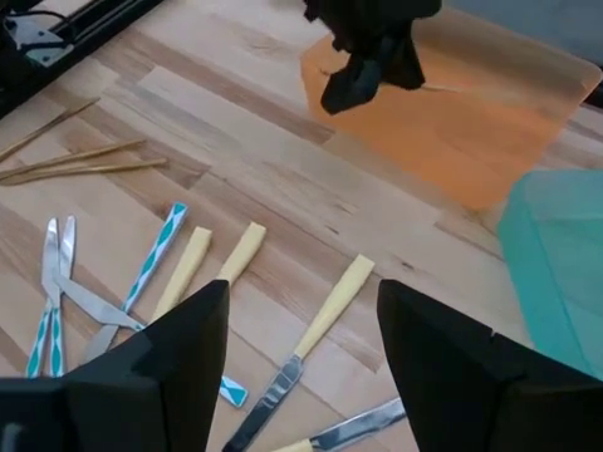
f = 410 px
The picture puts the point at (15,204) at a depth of 432 millimetres.
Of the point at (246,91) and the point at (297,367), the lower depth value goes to the point at (297,367).
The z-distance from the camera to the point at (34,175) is 452 millimetres.
